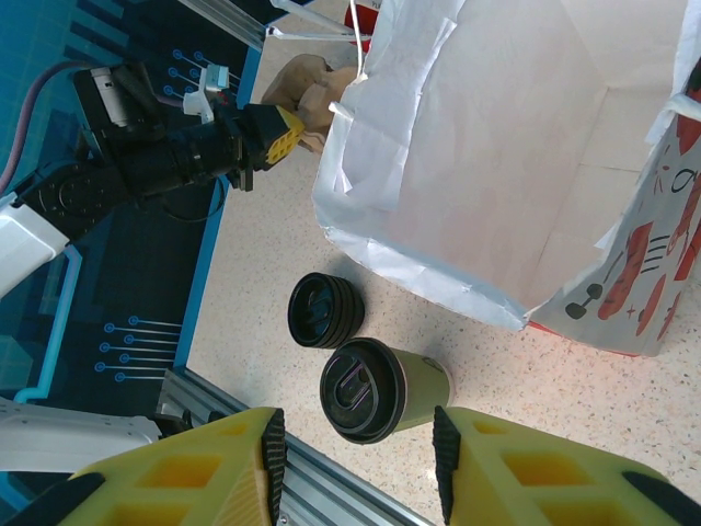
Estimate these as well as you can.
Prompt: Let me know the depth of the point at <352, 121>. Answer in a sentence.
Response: The estimated depth of the point at <352, 121> from the camera is 8.6 inches.

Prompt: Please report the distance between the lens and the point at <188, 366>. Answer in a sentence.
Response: Seen from the camera, the point at <188, 366> lies at a depth of 31.9 inches.

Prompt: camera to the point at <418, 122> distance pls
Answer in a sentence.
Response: The point at <418, 122> lies at roughly 9.8 inches from the camera.

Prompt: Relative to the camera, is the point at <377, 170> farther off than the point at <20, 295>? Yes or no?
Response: No

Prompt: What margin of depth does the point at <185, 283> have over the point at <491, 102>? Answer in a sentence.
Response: Subtracting the depth of the point at <491, 102> from that of the point at <185, 283> gives 23.5 inches.

